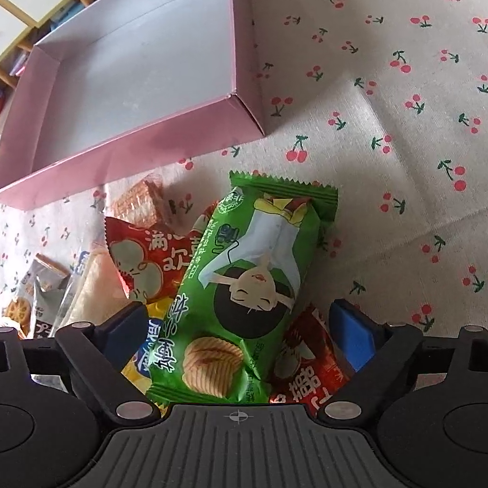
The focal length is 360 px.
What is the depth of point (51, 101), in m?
0.336
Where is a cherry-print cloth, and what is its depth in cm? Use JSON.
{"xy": [435, 78], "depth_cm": 17.2}
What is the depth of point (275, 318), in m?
0.134
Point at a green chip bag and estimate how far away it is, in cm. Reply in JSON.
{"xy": [226, 321], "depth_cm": 13.3}
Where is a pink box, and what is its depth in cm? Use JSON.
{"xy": [147, 80], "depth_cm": 27.6}
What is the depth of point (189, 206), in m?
0.220
